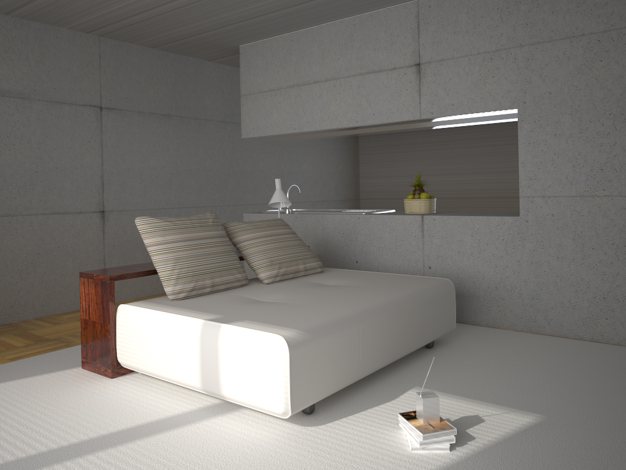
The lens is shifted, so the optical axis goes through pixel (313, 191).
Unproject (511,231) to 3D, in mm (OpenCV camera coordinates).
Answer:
(1767, 355, 4815)

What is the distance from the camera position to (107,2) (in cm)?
522

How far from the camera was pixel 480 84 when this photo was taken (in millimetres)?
4963

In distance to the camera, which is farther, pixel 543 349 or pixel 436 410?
pixel 543 349

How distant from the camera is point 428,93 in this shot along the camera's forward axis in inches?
208

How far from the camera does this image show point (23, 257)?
18.4 ft

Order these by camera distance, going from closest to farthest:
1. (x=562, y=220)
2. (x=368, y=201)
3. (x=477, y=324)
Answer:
(x=562, y=220) → (x=477, y=324) → (x=368, y=201)

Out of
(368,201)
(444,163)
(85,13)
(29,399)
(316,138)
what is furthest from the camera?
(368,201)

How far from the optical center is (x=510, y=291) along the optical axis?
4.83 meters

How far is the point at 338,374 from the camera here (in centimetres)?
317

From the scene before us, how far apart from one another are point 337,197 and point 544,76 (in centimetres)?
576

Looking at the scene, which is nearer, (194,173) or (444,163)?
(194,173)

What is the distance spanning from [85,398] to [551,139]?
13.3ft

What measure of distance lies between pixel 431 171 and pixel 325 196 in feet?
6.45

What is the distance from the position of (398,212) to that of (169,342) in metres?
3.34

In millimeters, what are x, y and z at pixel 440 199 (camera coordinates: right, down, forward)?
(2269, 133, 9618)

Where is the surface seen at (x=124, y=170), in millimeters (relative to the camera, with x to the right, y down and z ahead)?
(-2291, -258, 6564)

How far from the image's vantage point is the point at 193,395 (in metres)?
3.43

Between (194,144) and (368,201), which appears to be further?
(368,201)

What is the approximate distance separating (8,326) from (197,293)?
2667 mm

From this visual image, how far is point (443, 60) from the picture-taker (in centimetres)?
519

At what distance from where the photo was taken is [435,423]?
272 cm

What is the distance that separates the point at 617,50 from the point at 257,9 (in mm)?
3318
